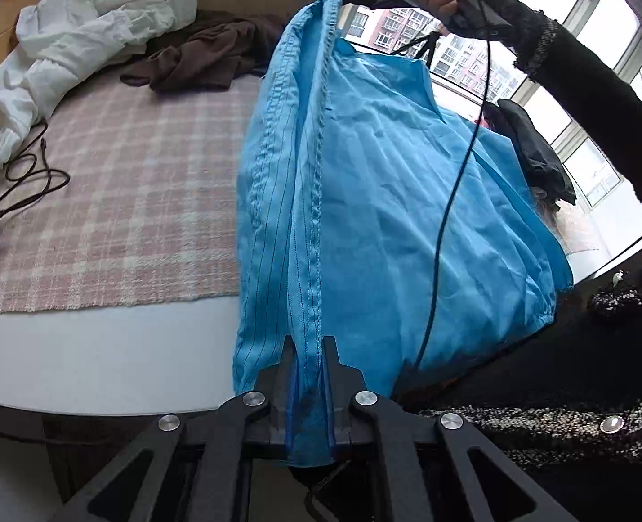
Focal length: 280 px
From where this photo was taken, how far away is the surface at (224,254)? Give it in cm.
approx. 21.3 centimetres
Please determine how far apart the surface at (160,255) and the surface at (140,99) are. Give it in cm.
approx. 27.6 centimetres
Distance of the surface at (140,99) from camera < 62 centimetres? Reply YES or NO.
YES
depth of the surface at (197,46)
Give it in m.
approx. 0.304 metres
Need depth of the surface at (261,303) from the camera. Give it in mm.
approx. 129 millimetres
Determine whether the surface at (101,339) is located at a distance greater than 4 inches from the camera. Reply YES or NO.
YES
